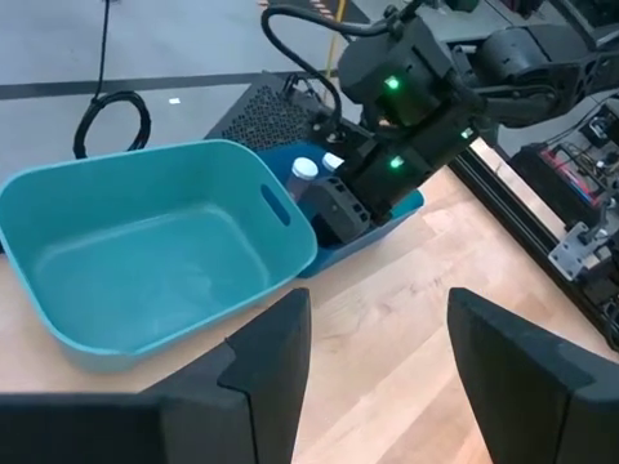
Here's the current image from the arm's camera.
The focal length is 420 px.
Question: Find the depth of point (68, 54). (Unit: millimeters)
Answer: 1687

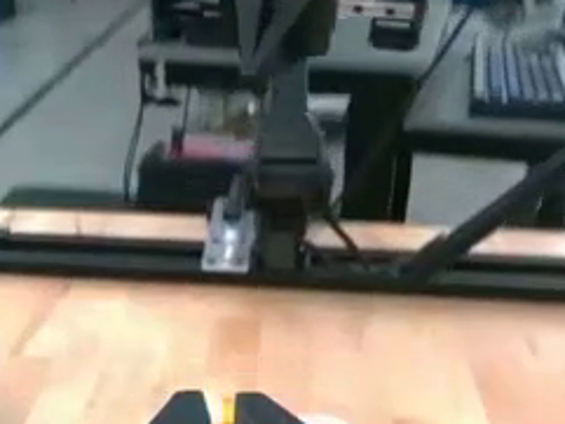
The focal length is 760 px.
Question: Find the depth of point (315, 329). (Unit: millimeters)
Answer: 748

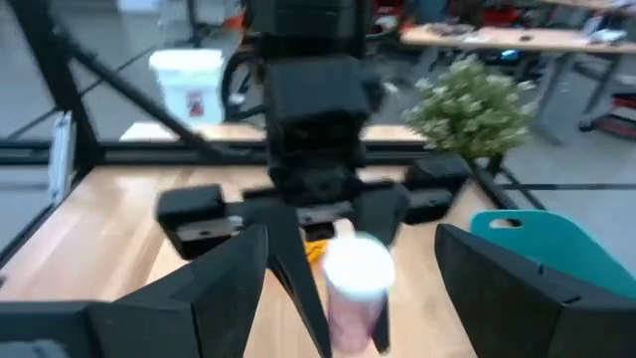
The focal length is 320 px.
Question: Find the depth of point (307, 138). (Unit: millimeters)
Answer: 176

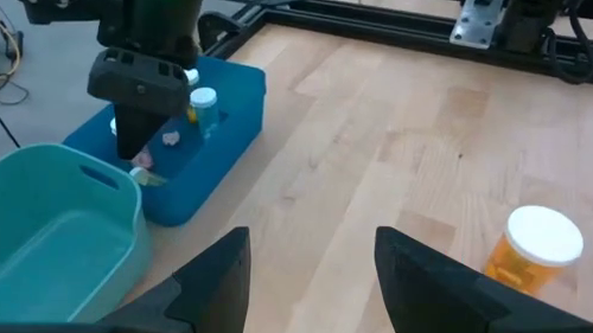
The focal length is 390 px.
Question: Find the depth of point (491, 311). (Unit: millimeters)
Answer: 62

